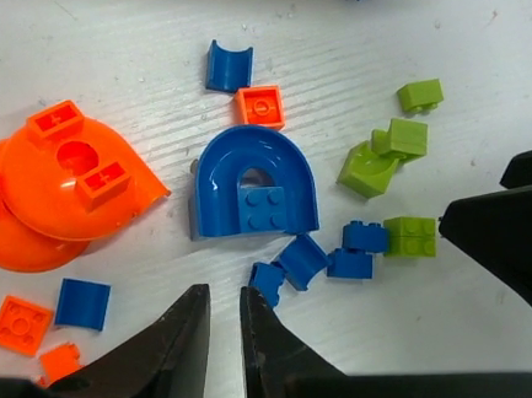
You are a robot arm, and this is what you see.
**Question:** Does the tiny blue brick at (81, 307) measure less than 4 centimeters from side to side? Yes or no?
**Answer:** Yes.

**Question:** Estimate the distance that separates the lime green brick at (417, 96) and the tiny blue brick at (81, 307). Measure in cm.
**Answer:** 15.6 centimeters.

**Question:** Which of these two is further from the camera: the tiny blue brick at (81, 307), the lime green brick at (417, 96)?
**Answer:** The lime green brick.

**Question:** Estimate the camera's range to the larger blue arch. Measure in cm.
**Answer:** 16.7 centimeters.

